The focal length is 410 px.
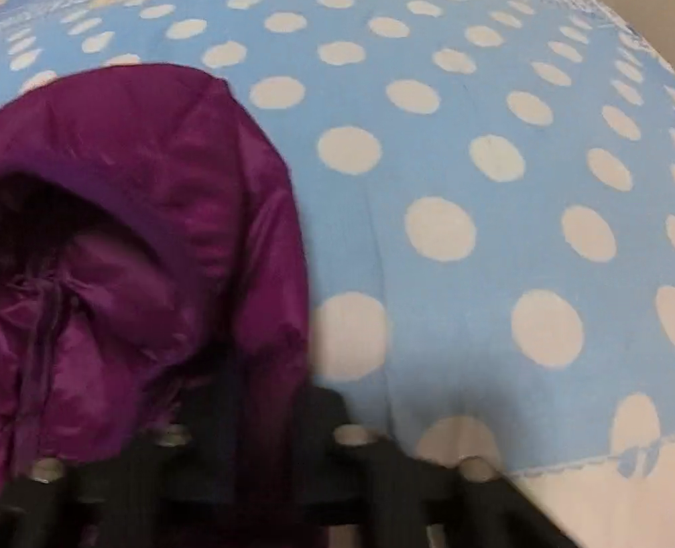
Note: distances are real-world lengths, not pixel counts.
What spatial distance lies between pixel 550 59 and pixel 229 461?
31.9 cm

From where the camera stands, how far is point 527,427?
118 mm

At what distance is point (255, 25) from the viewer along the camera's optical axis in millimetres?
251

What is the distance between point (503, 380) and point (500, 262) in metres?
0.05

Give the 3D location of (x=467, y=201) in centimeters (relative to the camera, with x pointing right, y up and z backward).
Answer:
(5.6, 2.9, -16.6)

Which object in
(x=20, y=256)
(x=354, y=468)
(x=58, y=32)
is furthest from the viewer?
(x=58, y=32)

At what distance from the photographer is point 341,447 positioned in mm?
81

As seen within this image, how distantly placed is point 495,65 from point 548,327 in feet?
0.60

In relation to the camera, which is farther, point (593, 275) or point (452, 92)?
point (452, 92)

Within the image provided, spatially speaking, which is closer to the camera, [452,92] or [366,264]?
[366,264]

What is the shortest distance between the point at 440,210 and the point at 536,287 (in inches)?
1.97

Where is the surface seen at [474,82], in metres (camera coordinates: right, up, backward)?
(0.087, 0.112, -0.219)

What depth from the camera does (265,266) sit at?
0.405ft

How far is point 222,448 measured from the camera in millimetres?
79

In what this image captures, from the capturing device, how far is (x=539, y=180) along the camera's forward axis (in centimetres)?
17.6

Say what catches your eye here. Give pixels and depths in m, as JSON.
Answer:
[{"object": "polka-dot bedspread", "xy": [472, 118], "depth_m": 0.198}, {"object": "purple hooded puffer jacket", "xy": [110, 265], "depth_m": 0.106}]

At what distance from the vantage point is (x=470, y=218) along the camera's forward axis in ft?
0.53

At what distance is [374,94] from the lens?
20.5 cm
